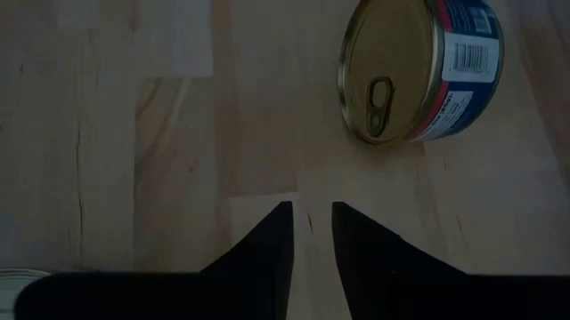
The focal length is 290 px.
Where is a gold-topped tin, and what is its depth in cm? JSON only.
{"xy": [419, 71], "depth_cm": 13.4}
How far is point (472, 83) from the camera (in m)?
0.134
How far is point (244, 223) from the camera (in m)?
0.166
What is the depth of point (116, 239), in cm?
15.2
